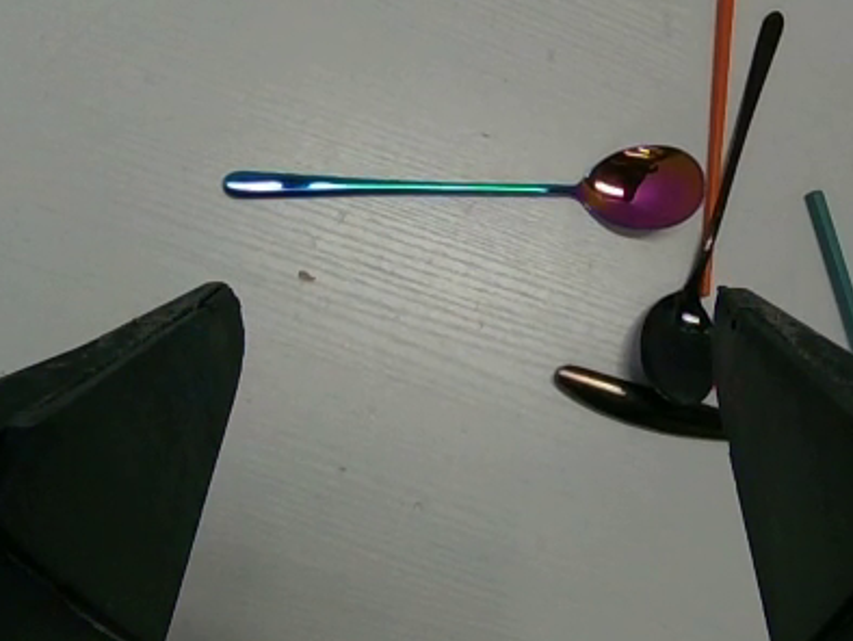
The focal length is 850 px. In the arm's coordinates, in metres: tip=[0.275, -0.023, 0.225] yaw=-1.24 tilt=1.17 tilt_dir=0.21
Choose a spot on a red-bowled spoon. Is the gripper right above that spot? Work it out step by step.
Red-bowled spoon: at (477, 187)
Where the gripper would land: (347, 381)
Error right in the picture ≈ 0.053 m
Error up in the picture ≈ 0.086 m
Picture right, in the arm's axes = (cos(yaw), sin(yaw)) = (cos(-1.24), sin(-1.24)) = (0.325, -0.946)
Picture up, in the arm's axes = (-sin(yaw), cos(yaw)) = (0.946, 0.325)
Move = error right × picture right + error up × picture up = 0.053 × (0.325, -0.946) + 0.086 × (0.946, 0.325) = (0.099, -0.022) m
Goal = tip + move = (0.275, -0.023) + (0.099, -0.022) = (0.374, -0.045) m
Length of the move = √(0.099² + (-0.022)²) = 0.101 m
Lined up (within 0.02 m)? 0.101 ≥ 0.02, so no
